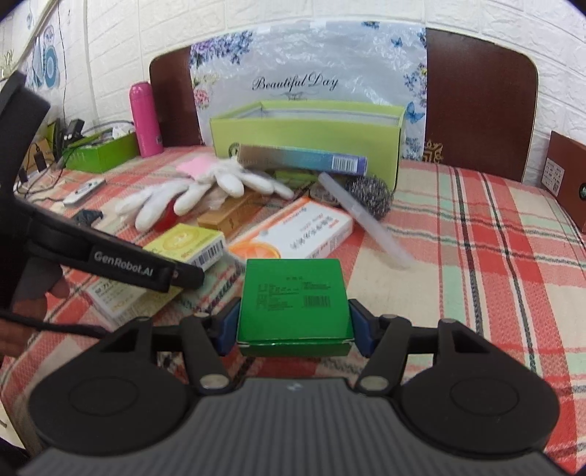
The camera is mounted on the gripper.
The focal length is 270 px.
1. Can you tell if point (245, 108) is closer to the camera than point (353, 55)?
nope
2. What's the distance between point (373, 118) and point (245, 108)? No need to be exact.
about 9 inches
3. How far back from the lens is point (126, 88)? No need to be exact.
about 24 inches
